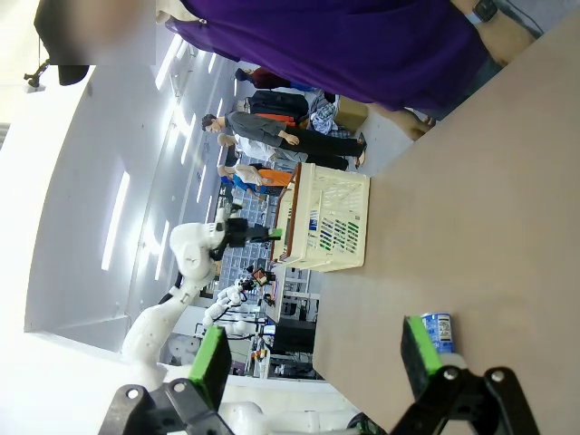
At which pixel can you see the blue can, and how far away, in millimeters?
(439, 330), 416 millimeters

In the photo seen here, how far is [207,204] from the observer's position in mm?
5631

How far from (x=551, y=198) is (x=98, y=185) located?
3408 millimetres

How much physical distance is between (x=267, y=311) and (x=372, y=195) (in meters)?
3.331

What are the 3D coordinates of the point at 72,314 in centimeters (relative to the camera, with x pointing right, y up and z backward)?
(-214.4, -89.2, -261.8)

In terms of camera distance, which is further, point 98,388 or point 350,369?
point 98,388

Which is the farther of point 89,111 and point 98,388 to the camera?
point 89,111

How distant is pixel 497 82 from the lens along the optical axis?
0.388 m

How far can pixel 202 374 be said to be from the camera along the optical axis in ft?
0.331

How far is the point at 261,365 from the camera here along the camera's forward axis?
3.317 meters

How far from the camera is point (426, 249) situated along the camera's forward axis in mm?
555

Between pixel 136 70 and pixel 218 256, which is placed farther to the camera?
pixel 136 70

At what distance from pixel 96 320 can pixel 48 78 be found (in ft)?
8.551

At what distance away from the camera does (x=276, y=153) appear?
369.4 cm

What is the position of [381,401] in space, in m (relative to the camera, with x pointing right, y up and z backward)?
(0.186, -0.362, -0.583)

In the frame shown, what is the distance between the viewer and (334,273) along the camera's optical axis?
3.450ft

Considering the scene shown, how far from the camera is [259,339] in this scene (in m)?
3.498

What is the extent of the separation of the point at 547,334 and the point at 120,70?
352.6 centimetres
